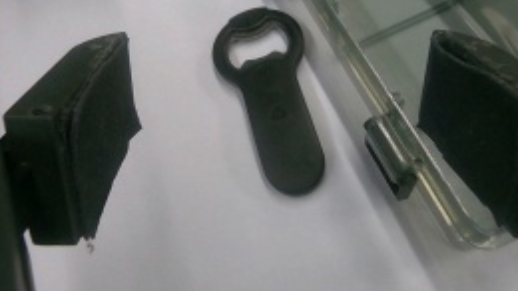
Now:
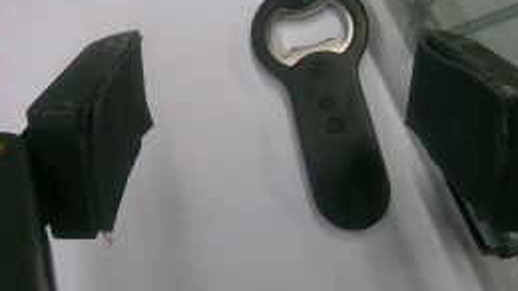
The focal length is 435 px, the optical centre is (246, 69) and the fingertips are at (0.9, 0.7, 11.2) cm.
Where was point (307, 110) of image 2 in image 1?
[257, 104]
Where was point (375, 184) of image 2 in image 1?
[313, 156]
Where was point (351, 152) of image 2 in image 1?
[292, 133]
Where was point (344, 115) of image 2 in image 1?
[285, 105]
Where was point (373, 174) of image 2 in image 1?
[311, 149]
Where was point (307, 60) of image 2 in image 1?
[257, 68]
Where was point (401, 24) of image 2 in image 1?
[330, 38]
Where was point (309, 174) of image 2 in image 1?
[261, 155]
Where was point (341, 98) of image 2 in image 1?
[283, 93]
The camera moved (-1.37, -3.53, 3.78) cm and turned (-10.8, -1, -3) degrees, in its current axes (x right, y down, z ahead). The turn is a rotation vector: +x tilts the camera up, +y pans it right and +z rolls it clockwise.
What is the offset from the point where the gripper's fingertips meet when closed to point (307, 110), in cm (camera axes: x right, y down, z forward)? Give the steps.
In image 1: (257, 104)
Lens distortion: small
With the camera's turn undone = (257, 104) rotated by (10.8, 1, 3) degrees = (265, 23)
Shift in y = 23 − 110 = -87 px
Pixels from centre = 23 − 69 = -46 px
Depth = (focal length × move down − pixels from centre × move ahead) ÷ shift = (435 × (-3.53) − (-46) × 3.78) ÷ (-87) = (-1535.55 − (-173.88)) ÷ (-87) = -1361.67 ÷ (-87) = 15.7 cm
Right of the camera = (x − centre x) × depth ÷ focal length = (307 − 246) × 15.7 ÷ 435 = 2.2 cm
Down from the camera = (y − centre y) × depth ÷ focal length = (110 − 69) × 15.7 ÷ 435 = 1.5 cm
From the fingertips = (right, down, depth) − fingertips = (2.2, 1.5, 15.7) − (0.9, 0.7, 11.2) = (1.3, 0.8, 4.5) cm
Between the fingers? no
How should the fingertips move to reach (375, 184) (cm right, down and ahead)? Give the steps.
In image 1: (313, 156)
Lens distortion: small
With the camera's turn undone = (313, 156) rotated by (10.8, 1, 3) degrees = (317, 77)
Shift in y = 77 − 184 = -107 px
Pixels from centre = 77 − 69 = 8 px
Depth = (focal length × move down − pixels from centre × move ahead) ÷ shift = (435 × (-3.53) − 8 × 3.78) ÷ (-107) = (-1535.55 − 30.24) ÷ (-107) = -1565.79 ÷ (-107) = 14.6 cm
Right of the camera = (x − centre x) × depth ÷ focal length = (375 − 246) × 14.6 ÷ 435 = 4.3 cm
Down from the camera = (y − centre y) × depth ÷ focal length = (184 − 69) × 14.6 ÷ 435 = 3.9 cm
From the fingertips = (right, down, depth) − fingertips = (4.3, 3.9, 14.6) − (0.9, 0.7, 11.2) = (3.4, 3.2, 3.4) cm
Between the fingers? no
